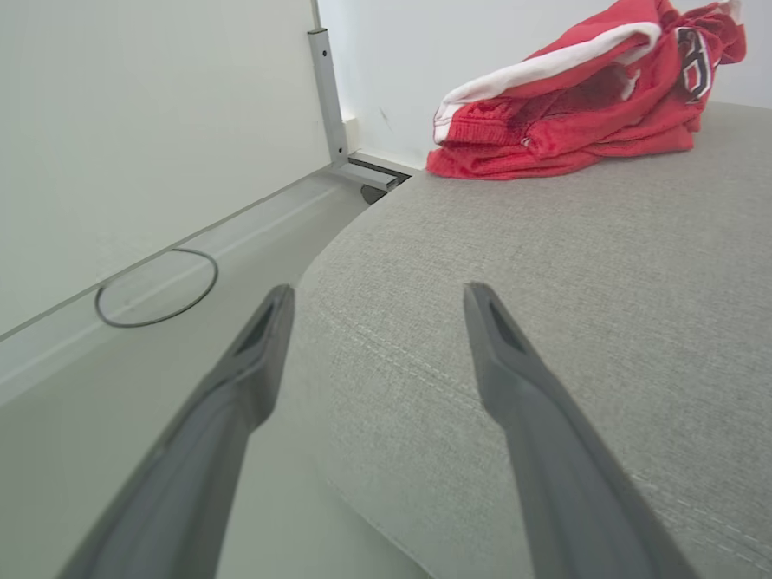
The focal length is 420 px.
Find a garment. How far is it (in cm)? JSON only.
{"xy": [602, 99], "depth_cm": 31.7}
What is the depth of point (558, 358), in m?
0.226
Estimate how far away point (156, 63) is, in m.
0.677
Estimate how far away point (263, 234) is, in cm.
100.2
